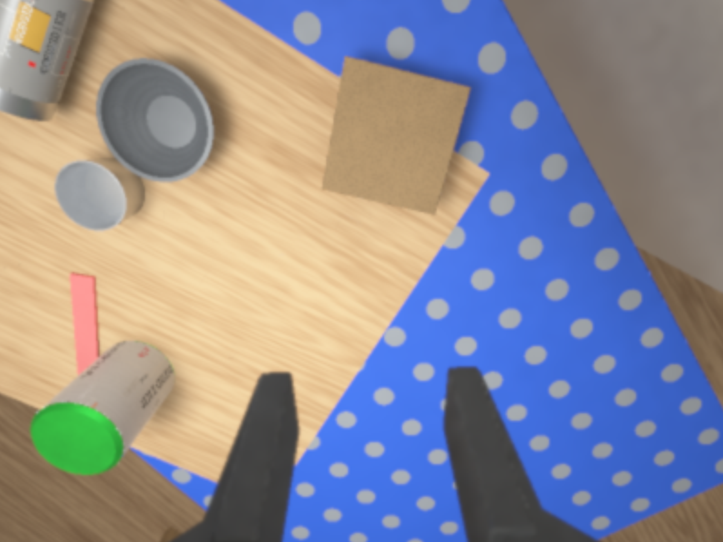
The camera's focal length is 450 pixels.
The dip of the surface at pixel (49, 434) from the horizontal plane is 0°.
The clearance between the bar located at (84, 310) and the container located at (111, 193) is 64 millimetres.
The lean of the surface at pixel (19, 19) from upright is 62°.
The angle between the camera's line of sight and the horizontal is 70°.
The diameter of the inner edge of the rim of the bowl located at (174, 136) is 80 millimetres.
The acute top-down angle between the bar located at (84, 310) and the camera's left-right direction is 79°.
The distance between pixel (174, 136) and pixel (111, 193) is 78 millimetres.
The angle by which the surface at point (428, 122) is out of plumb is 90°.
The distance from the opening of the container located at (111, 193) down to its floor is 34 millimetres.
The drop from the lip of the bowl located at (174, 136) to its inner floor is 29 millimetres.
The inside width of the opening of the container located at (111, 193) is 53 millimetres.
